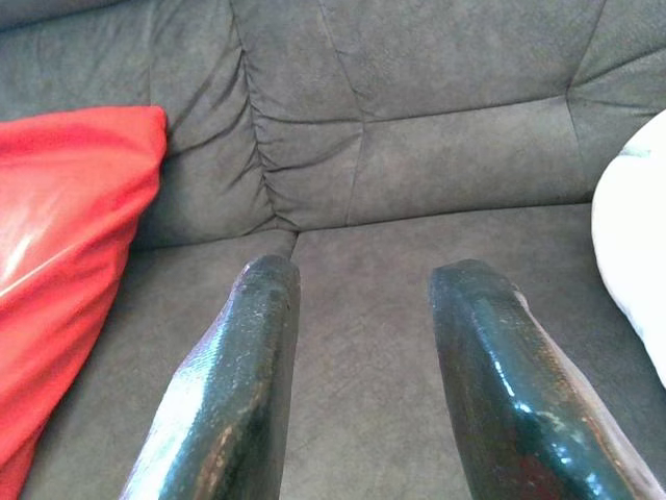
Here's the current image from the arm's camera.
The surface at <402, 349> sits 39cm from the camera.
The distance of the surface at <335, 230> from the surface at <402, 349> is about 22cm.
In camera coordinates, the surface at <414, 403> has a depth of 35cm.
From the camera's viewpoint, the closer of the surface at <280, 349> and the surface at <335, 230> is the surface at <280, 349>.
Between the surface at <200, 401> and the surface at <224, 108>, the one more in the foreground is the surface at <200, 401>.
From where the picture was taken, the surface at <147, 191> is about 52cm away.
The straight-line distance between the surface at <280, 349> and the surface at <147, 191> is 52cm.
